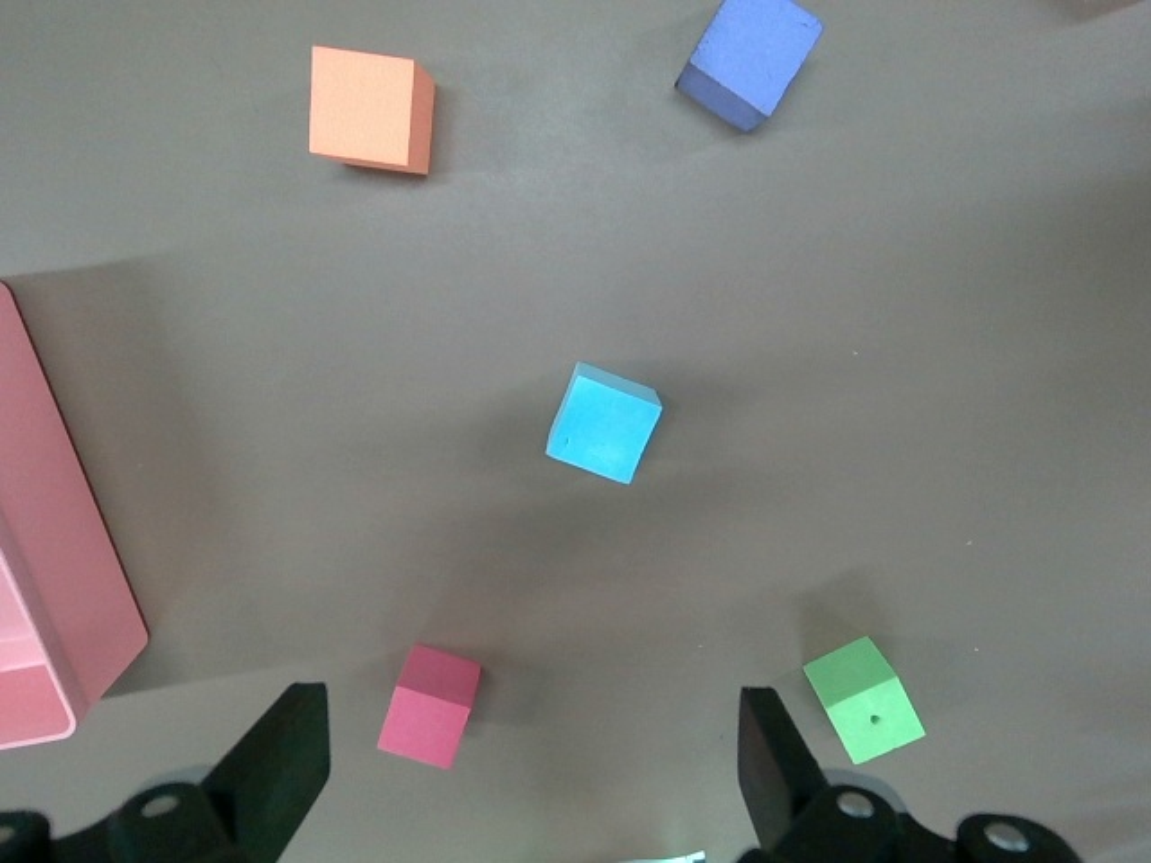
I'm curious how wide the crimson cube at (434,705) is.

Somewhere near 0.060 m.

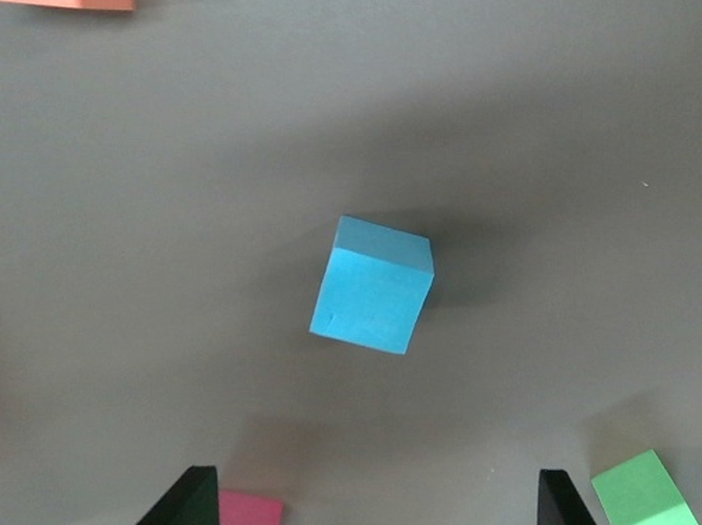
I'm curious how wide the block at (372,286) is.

Somewhere near 0.062 m.

